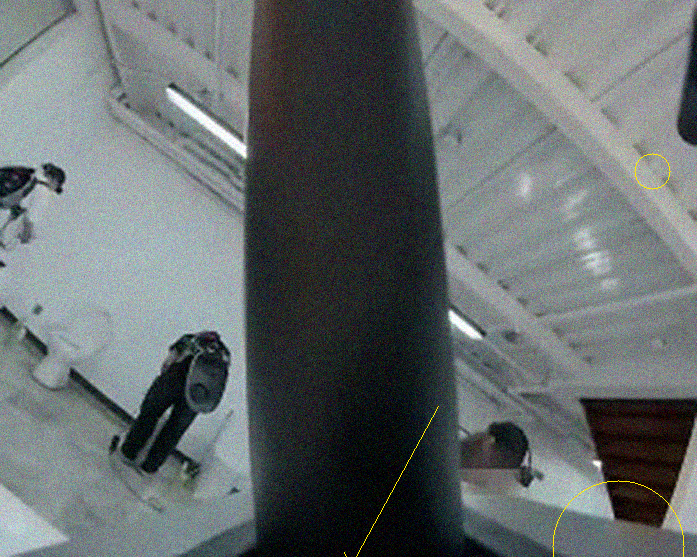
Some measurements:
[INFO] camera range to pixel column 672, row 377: 2.28 metres.
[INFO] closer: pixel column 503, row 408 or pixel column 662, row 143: Pixel column 662, row 143.
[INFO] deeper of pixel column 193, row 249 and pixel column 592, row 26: Pixel column 193, row 249.
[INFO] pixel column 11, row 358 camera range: 2.65 metres.
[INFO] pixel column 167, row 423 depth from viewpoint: 2.80 metres.
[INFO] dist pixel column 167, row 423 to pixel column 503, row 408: 3.74 metres.
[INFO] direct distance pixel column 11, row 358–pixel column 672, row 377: 5.16 metres.
